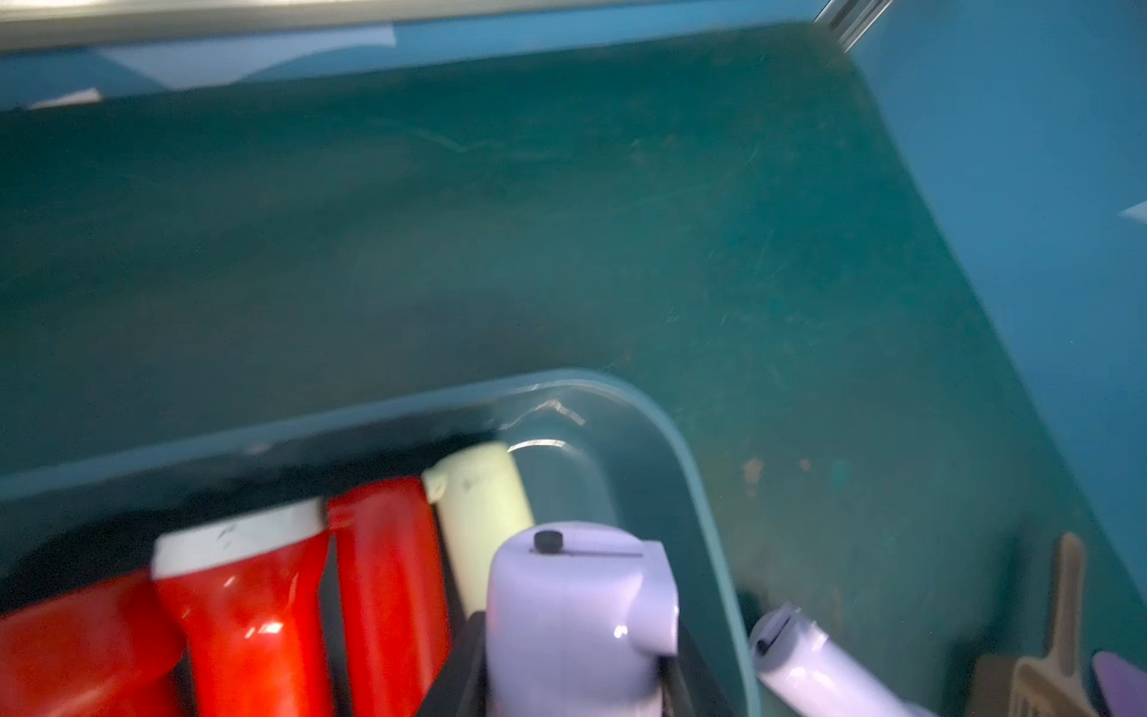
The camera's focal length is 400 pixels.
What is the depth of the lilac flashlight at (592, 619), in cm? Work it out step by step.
True size ≈ 3.5 cm
Opposite edges: (486, 619), (678, 619)
Size in the image = 678 − 486 = 192 px
Distance from the camera = focal length × true size ÷ size in the image = 400 × 3.5 ÷ 192 = 7.3 cm
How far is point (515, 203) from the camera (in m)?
0.224
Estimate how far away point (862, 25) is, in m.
0.345
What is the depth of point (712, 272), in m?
0.254
